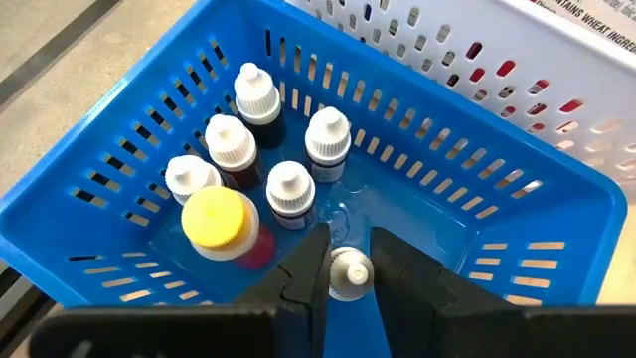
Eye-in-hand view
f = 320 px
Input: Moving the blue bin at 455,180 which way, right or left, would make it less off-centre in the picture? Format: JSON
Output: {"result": "left"}
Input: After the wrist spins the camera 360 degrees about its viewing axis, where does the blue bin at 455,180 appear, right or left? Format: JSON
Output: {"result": "right"}
